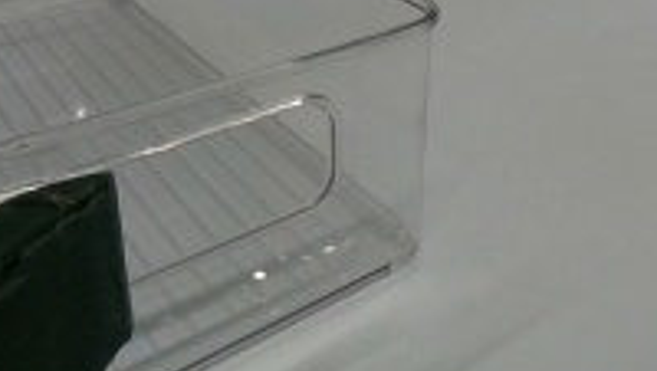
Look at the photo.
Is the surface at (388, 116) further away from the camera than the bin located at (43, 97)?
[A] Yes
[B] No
[B] No
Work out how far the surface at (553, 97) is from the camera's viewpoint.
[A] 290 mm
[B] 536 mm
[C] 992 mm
[A] 290 mm
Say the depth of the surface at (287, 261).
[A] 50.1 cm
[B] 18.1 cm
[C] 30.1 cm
[B] 18.1 cm
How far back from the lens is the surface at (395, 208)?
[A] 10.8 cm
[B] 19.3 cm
[B] 19.3 cm
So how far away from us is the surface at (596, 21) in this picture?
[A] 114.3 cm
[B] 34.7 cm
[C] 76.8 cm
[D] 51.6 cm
[B] 34.7 cm
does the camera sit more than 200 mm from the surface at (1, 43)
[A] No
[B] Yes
[B] Yes
